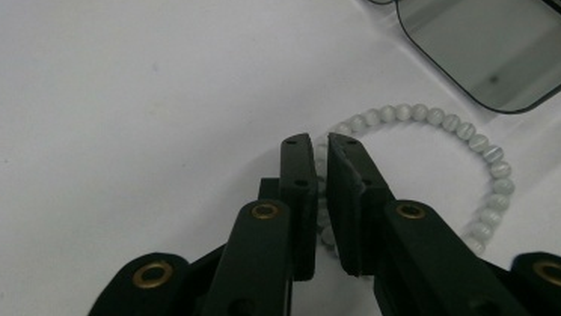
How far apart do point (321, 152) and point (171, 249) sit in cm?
5.8

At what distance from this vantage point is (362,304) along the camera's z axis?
0.096 meters

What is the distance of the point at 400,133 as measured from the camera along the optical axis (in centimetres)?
11.4

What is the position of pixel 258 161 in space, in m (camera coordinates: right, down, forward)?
(-0.007, 0.001, 0.115)

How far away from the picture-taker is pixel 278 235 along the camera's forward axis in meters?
0.066

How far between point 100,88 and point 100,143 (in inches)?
0.95

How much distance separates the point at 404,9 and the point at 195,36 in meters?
0.084

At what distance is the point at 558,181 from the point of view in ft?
0.340

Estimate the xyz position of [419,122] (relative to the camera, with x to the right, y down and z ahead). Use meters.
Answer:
(0.050, -0.013, 0.115)

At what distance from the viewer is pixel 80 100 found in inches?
5.07

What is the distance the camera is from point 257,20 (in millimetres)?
136

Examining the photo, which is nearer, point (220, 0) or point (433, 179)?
point (433, 179)

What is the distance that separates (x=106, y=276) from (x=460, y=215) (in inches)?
4.54

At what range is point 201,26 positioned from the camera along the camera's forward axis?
137 millimetres

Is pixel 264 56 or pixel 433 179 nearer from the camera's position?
pixel 433 179

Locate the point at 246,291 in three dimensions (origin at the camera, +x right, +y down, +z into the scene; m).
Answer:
(-0.005, 0.022, 0.053)

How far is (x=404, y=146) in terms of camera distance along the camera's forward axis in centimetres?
11.2

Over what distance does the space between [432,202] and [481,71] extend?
0.178 feet

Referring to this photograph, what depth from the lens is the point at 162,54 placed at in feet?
0.437

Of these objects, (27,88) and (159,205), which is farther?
(27,88)

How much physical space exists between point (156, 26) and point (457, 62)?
122 mm
